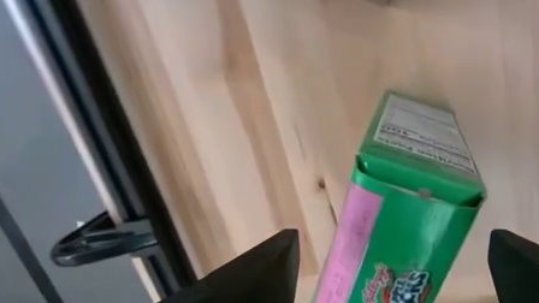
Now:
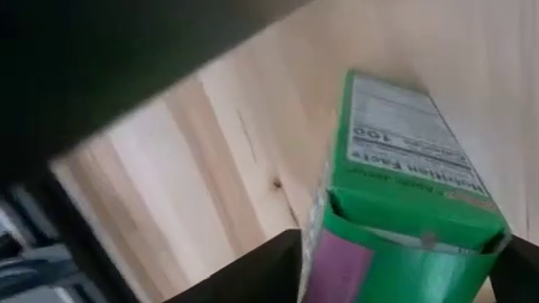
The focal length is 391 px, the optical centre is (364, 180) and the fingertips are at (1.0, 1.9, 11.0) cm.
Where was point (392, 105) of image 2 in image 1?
[417, 116]
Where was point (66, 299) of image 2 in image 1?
[139, 268]
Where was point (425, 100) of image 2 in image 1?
[448, 116]
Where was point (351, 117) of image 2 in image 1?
[382, 118]
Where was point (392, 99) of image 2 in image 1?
[419, 112]
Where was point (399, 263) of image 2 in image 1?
[402, 207]
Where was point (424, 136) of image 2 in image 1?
[437, 136]
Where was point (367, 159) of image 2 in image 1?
[387, 142]
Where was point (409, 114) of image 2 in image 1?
[429, 123]
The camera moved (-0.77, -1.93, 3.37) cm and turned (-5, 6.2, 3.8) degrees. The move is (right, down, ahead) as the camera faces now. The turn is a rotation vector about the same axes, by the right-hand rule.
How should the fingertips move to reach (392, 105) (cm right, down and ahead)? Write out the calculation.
In image 1: (417, 116)
Lens distortion: small
Corrected for the turn = (417, 116) rotated by (5, -6.2, -3.8) degrees = (369, 79)
Shift in y = 79 - 105 = -26 px
Pixels from centre = 79 - 180 = -101 px
Depth = (focal length * move down - pixels from centre * move ahead) / shift = (391 * (-1.93) - (-101) * 3.37) / (-26) = (-754.63 - (-340.37)) / (-26) = -414.26 / (-26) = 15.9 cm
Right of the camera = (x - centre x) * depth / focal length = (392 - 364) * 15.9 / 391 = 1.1 cm
Down from the camera = (y - centre y) * depth / focal length = (105 - 180) * 15.9 / 391 = -3.0 cm
From the fingertips = (right, down, depth) - fingertips = (1.1, -3.0, 15.9) - (1.0, 1.9, 11.0) = (0.1, -4.9, 4.9) cm
Between the fingers? no
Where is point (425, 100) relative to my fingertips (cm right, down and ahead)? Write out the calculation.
In image 1: (448, 116)
Lens distortion: small
Corrected for the turn = (448, 116) rotated by (5, -6.2, -3.8) degrees = (400, 78)
Shift in x = 400 - 425 = -25 px
Pixels from centre = 400 - 364 = 36 px
Depth = (focal length * move right - pixels from centre * move ahead) / shift = (391 * (-0.77) - 36 * 3.37) / (-25) = (-301.07 - 121.32) / (-25) = -422.39 / (-25) = 16.9 cm
Right of the camera = (x - centre x) * depth / focal length = (425 - 364) * 16.9 / 391 = 2.6 cm
Down from the camera = (y - centre y) * depth / focal length = (100 - 180) * 16.9 / 391 = -3.5 cm
From the fingertips = (right, down, depth) - fingertips = (2.6, -3.5, 16.9) - (1.0, 1.9, 11.0) = (1.6, -5.4, 5.9) cm
Between the fingers? no
